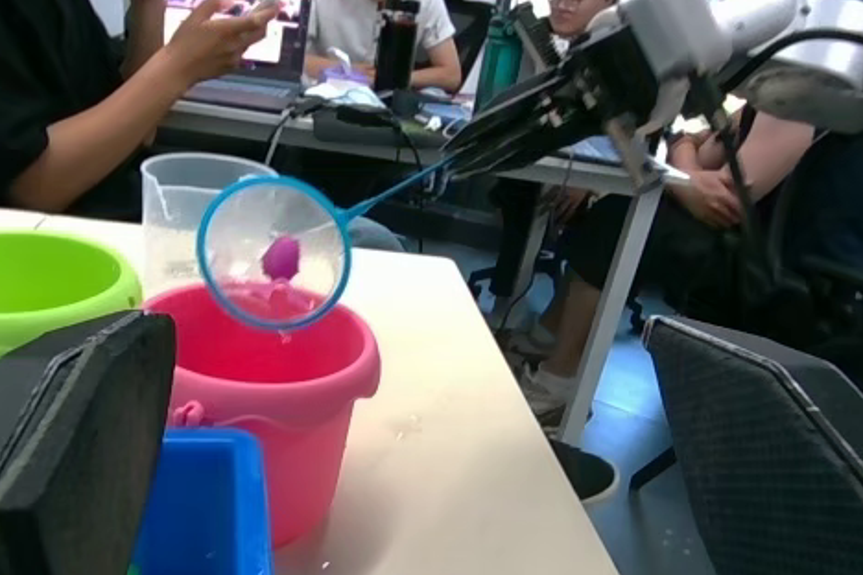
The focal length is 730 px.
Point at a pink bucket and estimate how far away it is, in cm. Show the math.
Position in the image: (284, 387)
Edge pixels: (191, 425), (376, 384)
Size in the image = sqrt((376 - 191)^2 + (425 - 384)^2) = 189 px
Real size: about 7.8 cm
Depth = focal length * real size / size in the image = 730 * 7.8 / 189 = 30.1 cm
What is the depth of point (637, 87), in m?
0.357
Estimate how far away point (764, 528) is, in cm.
7.4
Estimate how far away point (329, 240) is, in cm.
32.5
